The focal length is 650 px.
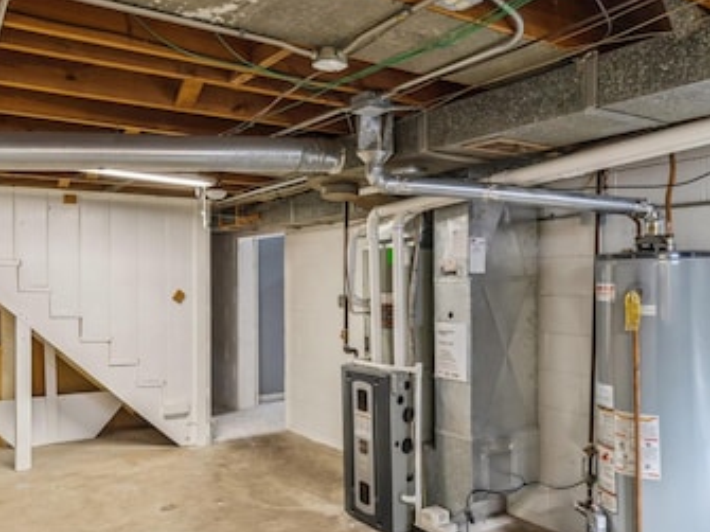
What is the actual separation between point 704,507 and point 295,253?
391 centimetres

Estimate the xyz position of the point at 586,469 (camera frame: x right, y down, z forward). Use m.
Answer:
(1.08, 0.96, 3.06)

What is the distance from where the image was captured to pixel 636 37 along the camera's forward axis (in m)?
2.21

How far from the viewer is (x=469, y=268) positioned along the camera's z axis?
10.7ft

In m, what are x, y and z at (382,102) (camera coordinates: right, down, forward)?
(0.10, -0.65, 2.64)

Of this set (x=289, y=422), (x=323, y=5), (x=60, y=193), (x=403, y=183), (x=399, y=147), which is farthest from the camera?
(x=289, y=422)

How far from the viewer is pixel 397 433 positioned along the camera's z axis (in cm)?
342

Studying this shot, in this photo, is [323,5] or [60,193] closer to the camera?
[323,5]

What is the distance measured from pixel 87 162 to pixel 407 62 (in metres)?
1.22

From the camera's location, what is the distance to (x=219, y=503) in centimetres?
389

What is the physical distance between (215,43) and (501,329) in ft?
6.63

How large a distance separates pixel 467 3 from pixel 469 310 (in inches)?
68.9

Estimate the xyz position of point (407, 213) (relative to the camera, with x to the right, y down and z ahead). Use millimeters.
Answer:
(276, -278, 3498)

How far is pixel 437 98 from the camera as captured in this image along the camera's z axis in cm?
287

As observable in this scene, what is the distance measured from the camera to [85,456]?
4.91 metres

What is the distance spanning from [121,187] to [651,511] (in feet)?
13.4

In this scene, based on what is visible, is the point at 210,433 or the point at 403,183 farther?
the point at 210,433

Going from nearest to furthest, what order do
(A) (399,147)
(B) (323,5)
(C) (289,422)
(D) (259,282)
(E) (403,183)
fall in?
(B) (323,5)
(E) (403,183)
(A) (399,147)
(C) (289,422)
(D) (259,282)

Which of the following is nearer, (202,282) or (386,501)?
(386,501)

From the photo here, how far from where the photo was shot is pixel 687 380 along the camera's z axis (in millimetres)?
2662

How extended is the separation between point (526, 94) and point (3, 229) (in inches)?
153

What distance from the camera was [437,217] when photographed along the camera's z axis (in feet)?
11.3

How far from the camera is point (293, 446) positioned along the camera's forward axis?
530cm
